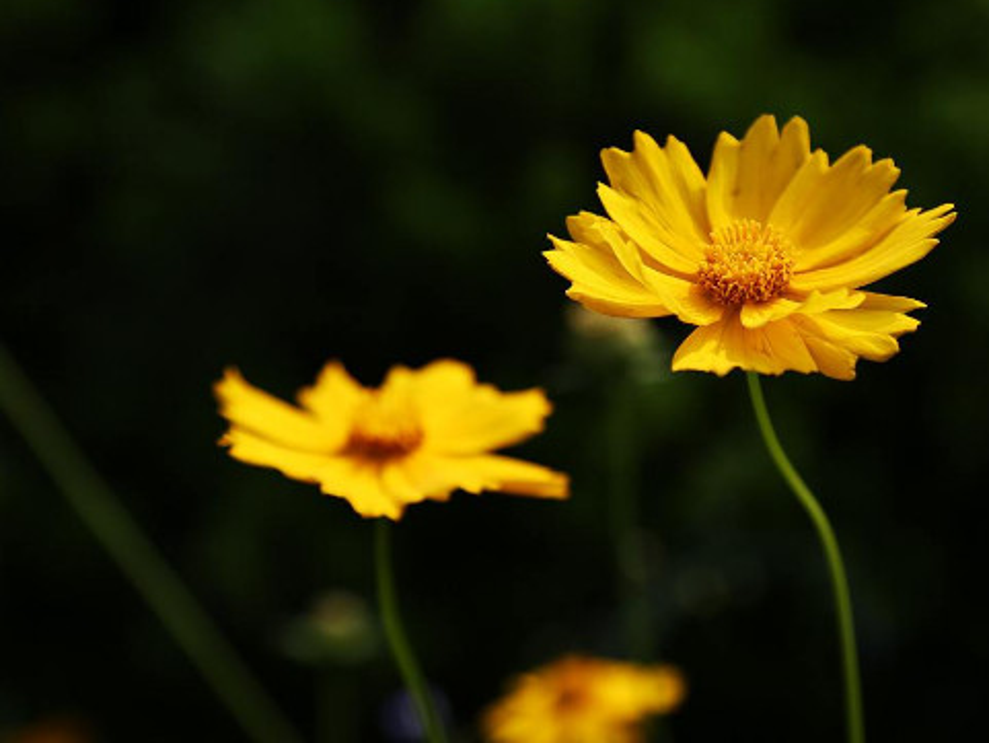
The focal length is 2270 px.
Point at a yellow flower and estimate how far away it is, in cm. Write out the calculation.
Location: (751, 252)
Edge pixels: (554, 239), (928, 252)
Apparent size = sqrt((928 - 554)^2 + (252 - 239)^2) = 374 px
Actual size ≈ 5.1 cm
Depth = focal length * actual size / apparent size = 2270 * 5.1 / 374 = 31.0 cm
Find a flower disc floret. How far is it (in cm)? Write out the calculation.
Location: (745, 264)
Edge pixels: (698, 280), (788, 250)
Apparent size = sqrt((788 - 698)^2 + (280 - 250)^2) = 95 px
Actual size ≈ 1.3 cm
Depth = focal length * actual size / apparent size = 2270 * 1.3 / 95 = 31.1 cm
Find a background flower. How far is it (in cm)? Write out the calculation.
Location: (391, 435)
Edge pixels: (223, 414), (564, 476)
Apparent size = sqrt((564 - 223)^2 + (476 - 414)^2) = 347 px
Actual size ≈ 5.1 cm
Depth = focal length * actual size / apparent size = 2270 * 5.1 / 347 = 33.4 cm
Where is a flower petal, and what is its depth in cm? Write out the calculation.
Location: (480, 476)
Edge pixels: (391, 472), (568, 480)
Apparent size = sqrt((568 - 391)^2 + (480 - 472)^2) = 177 px
Actual size ≈ 2.5 cm
Depth = focal length * actual size / apparent size = 2270 * 2.5 / 177 = 32.1 cm
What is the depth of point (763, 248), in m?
0.312
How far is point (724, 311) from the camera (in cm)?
30.8
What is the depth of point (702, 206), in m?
0.319
